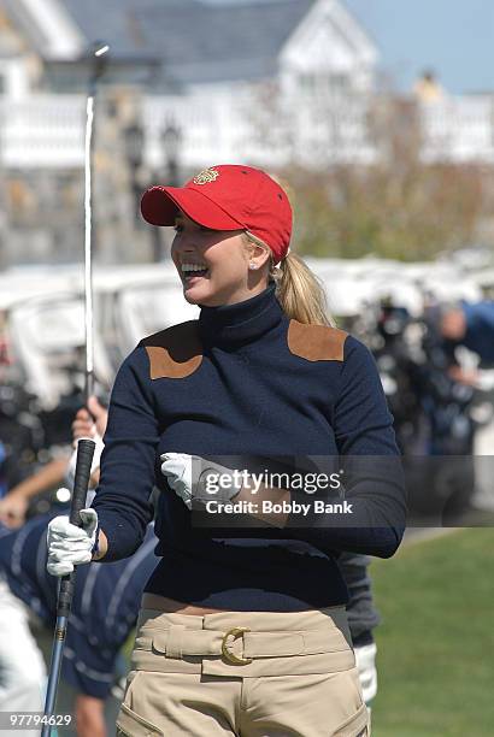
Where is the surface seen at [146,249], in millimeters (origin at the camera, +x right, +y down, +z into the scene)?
(-1994, -2352, 70750)

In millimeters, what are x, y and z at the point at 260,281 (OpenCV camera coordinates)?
(26, -162, 6625)

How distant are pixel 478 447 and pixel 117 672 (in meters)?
17.7

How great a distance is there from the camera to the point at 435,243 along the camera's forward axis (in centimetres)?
5997

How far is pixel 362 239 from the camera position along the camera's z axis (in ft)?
190

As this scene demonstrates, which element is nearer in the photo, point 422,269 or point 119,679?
point 119,679

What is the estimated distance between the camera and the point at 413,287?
32.3 metres

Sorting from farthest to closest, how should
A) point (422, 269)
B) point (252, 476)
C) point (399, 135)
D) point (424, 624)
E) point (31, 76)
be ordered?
point (31, 76)
point (399, 135)
point (422, 269)
point (424, 624)
point (252, 476)

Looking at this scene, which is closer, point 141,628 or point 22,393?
point 141,628

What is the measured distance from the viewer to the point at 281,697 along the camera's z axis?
6.25 metres

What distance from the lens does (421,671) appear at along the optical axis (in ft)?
59.5

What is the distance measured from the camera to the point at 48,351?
26609mm

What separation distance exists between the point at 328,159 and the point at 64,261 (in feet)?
28.0

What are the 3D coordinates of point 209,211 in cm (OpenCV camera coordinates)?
(-7, -29, 648)

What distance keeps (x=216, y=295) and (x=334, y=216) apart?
51895mm

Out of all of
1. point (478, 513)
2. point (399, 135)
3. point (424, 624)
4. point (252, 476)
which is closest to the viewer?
point (252, 476)

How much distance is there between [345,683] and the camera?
6.41 meters

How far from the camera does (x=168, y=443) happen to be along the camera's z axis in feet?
21.0

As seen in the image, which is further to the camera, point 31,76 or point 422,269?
point 31,76

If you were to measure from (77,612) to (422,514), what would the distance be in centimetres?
1553

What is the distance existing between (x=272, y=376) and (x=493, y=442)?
2295 centimetres

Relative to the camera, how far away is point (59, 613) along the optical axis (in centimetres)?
648

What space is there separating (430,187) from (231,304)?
5606 cm
